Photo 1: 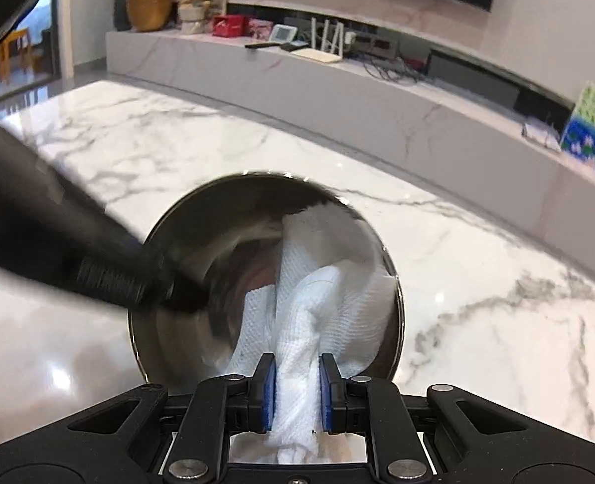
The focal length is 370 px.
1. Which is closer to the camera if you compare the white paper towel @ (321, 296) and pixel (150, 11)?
the white paper towel @ (321, 296)
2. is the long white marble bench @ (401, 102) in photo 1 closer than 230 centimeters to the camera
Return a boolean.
true
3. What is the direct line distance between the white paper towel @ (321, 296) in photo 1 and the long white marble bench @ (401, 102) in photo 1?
127.9 centimeters
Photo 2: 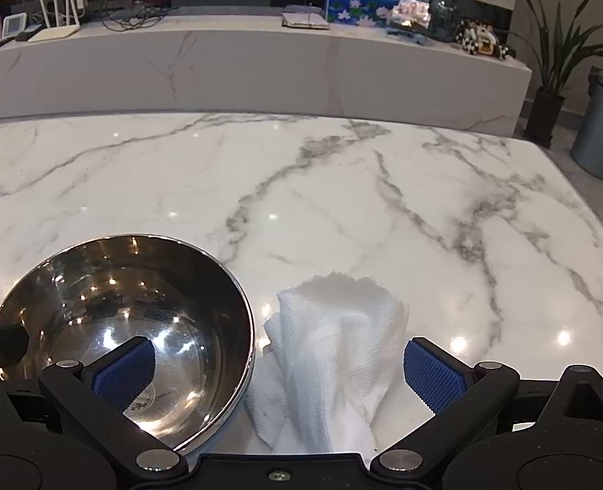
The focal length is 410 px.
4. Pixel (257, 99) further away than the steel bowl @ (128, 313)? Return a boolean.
true
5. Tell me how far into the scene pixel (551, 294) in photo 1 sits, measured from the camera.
30.5 centimeters
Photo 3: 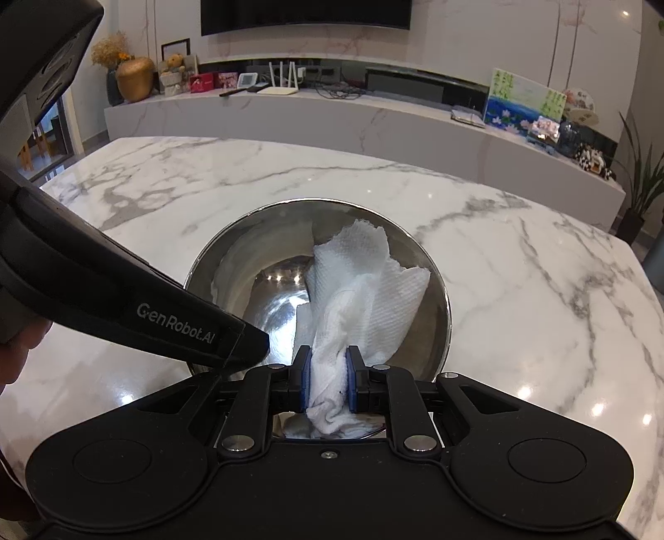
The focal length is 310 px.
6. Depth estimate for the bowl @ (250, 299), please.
15.3 centimeters
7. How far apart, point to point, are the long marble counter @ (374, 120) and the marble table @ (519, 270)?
117.5 centimeters
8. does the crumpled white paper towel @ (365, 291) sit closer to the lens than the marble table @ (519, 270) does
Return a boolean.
true
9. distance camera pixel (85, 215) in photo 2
32.7 centimeters
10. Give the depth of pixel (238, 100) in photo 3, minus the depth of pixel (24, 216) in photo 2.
104.6 centimeters
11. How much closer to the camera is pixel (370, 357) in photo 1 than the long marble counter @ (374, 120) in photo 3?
111.2 centimeters
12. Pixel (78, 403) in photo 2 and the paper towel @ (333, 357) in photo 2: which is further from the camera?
the paper towel @ (333, 357) in photo 2
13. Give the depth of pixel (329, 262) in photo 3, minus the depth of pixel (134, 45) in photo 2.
-105.7 centimeters
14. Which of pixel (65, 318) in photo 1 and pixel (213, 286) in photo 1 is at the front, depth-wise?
pixel (213, 286) in photo 1
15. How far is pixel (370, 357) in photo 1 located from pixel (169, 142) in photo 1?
39.7 centimeters
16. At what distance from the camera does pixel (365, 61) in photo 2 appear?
128.6 centimeters
